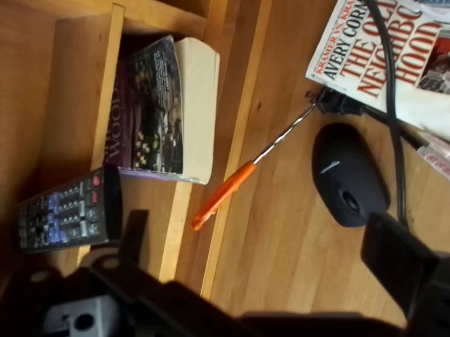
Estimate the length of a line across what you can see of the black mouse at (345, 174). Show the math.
Real size ~ 6.0 cm
Opposite edges: (316, 189), (375, 160)
Apparent size = sqrt((375 - 316)**2 + (189 - 160)**2) = 66 px
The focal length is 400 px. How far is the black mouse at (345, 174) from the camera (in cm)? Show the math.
Distance = focal length * real size / apparent size = 400 * 6.0 / 66 = 36.4 cm
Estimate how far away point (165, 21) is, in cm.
31.1
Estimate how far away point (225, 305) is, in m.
0.552
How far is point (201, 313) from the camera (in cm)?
8.8
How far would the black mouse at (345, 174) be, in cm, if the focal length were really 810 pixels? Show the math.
Distance = focal length * real size / apparent size = 810 * 6.0 / 66 = 73.6 cm
